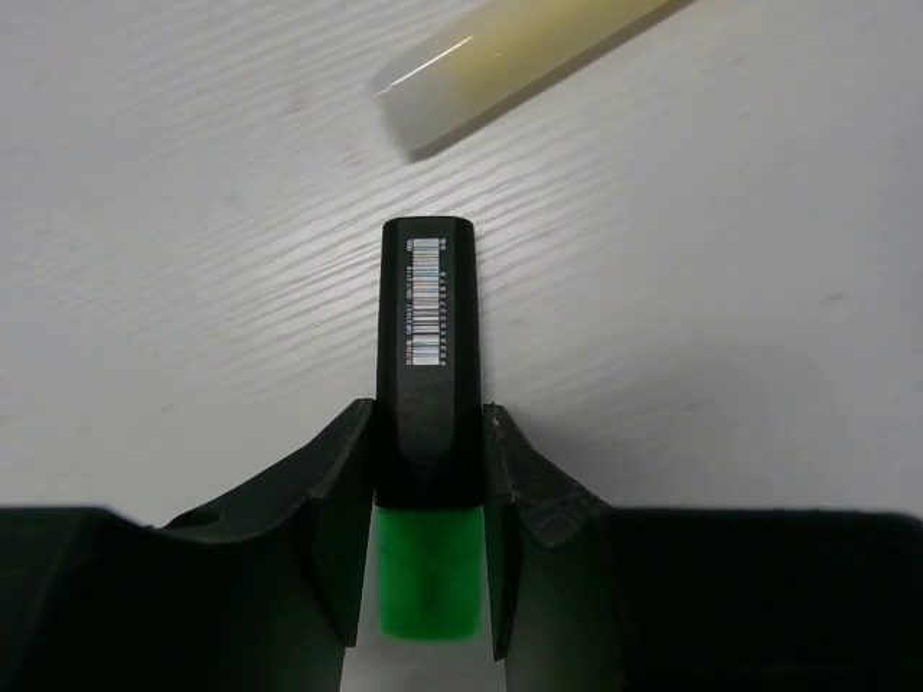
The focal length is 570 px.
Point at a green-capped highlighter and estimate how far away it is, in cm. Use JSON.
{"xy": [427, 467], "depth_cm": 13.7}
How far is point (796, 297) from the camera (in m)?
0.148
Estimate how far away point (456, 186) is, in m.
0.154
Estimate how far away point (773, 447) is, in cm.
14.9
